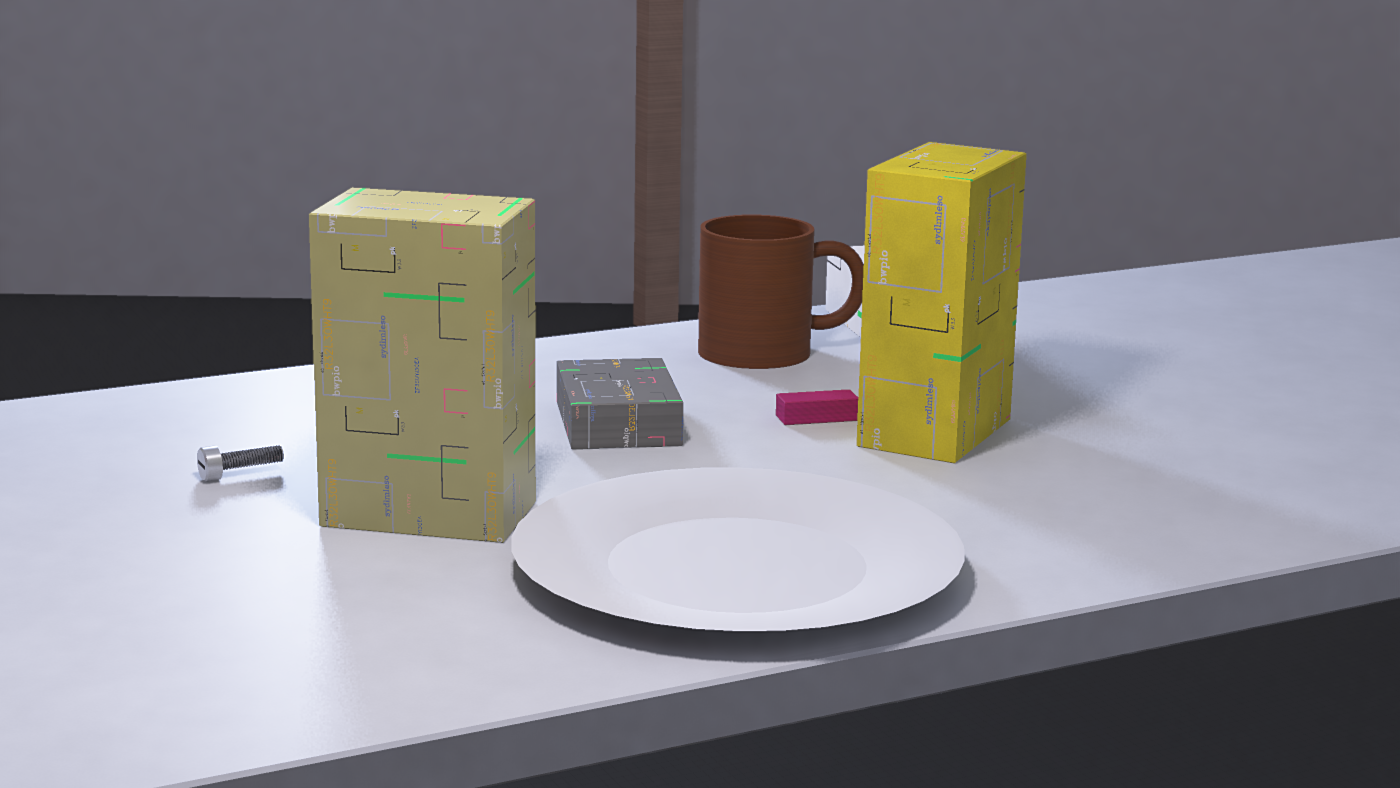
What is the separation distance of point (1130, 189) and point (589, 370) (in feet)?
10.175

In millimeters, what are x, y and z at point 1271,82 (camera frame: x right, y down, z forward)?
(1060, -578, 4275)

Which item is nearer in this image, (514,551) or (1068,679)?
(514,551)

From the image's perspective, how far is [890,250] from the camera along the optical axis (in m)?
1.297

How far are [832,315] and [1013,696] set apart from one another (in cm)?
130.4

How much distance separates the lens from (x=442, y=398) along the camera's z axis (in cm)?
116.3

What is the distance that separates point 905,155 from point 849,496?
0.224 m

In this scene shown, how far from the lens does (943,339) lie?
1.296 m

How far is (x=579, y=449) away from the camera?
1.326 meters

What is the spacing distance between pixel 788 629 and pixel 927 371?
11.93 inches

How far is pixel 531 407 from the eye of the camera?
1215mm

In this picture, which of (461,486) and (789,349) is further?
(789,349)

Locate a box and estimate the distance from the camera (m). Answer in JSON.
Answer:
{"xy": [939, 299], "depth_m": 1.291}

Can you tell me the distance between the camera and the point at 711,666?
1.039m

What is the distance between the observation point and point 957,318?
1.289 meters

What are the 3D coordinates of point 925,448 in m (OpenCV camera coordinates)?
(0.129, 0.031, 1.319)

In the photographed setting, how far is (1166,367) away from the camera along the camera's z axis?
150.7cm
